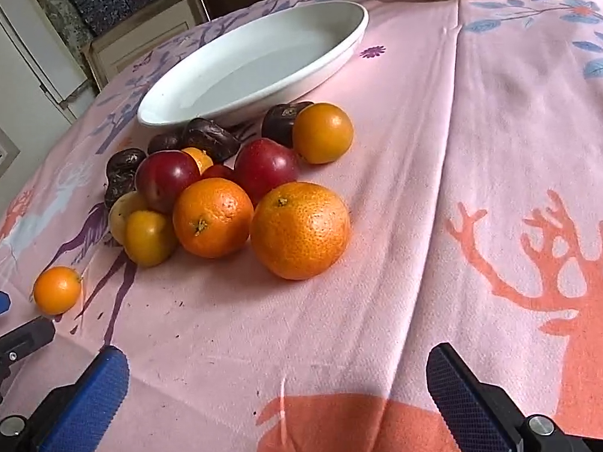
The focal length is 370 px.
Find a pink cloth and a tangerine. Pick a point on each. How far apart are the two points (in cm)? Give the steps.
Pink cloth: at (548, 193), depth: about 14.4 cm
Tangerine: at (301, 223), depth: about 15.6 cm
Gap across the image: about 12.2 cm
Depth gap = 15.6 - 14.4 = 1.2 cm
Straight-line distance = sqrt(gap across the image^2 + depth gap^2) = sqrt(12.2^2 + 1.2^2) = 12.3 cm
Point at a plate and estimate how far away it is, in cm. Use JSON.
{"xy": [271, 60], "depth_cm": 37.0}
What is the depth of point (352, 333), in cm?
14.8
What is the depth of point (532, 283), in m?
0.12
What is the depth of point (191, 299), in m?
0.20
